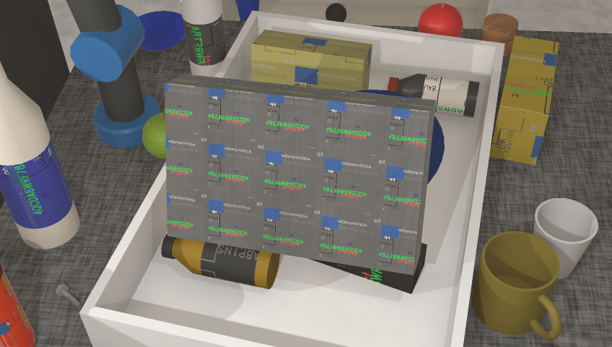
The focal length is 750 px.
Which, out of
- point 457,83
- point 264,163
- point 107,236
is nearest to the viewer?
point 264,163

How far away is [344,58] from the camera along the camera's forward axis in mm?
1055

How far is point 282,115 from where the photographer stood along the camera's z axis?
31.52 inches

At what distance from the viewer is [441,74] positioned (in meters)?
1.181

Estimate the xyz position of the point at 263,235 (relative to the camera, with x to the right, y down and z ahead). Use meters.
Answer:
(-0.048, 0.070, 0.852)

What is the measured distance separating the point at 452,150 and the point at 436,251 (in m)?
0.188

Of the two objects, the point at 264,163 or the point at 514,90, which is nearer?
the point at 264,163

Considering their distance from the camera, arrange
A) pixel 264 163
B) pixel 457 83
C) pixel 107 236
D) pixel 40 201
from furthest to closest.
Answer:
pixel 457 83, pixel 107 236, pixel 40 201, pixel 264 163

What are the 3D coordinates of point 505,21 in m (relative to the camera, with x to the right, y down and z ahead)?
(0.324, -0.247, 1.215)

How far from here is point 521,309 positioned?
81.7cm

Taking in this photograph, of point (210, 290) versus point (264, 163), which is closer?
point (264, 163)

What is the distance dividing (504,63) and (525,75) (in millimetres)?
182

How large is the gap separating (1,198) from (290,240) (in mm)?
597

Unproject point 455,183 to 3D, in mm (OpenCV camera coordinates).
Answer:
(205, 13, 1022)

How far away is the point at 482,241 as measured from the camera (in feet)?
3.123

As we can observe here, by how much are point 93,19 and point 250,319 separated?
432mm

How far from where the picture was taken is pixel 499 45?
112.3 cm

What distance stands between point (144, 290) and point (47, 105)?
0.595 metres

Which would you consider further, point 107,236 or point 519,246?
point 107,236

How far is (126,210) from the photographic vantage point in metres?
1.004

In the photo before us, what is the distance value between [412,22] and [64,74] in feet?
4.104

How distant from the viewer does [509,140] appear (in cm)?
103.0

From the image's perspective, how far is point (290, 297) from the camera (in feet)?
2.933
